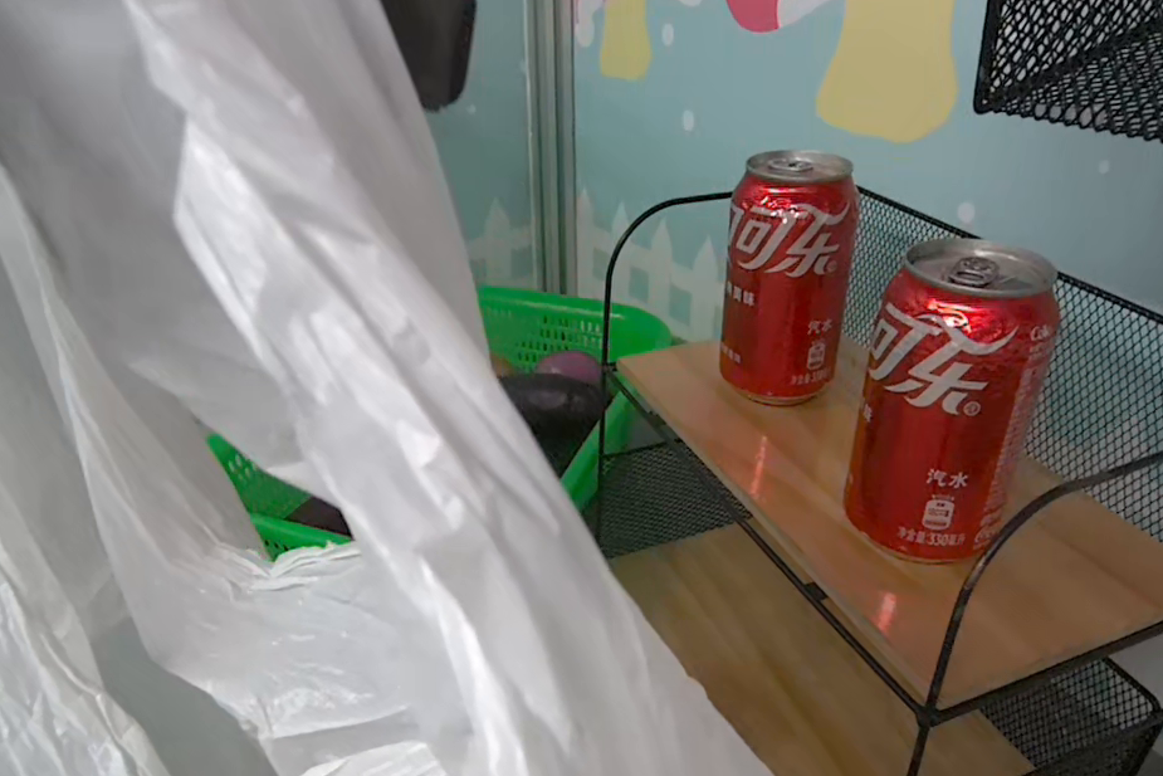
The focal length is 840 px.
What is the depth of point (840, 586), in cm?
35.2
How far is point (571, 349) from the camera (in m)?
0.781
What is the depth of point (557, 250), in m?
0.892
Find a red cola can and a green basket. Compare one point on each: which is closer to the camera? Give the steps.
Red cola can: at (967, 312), depth ~ 30.1 cm
Green basket: at (531, 322), depth ~ 78.6 cm
Depths: 30.1 < 78.6
Closer: red cola can
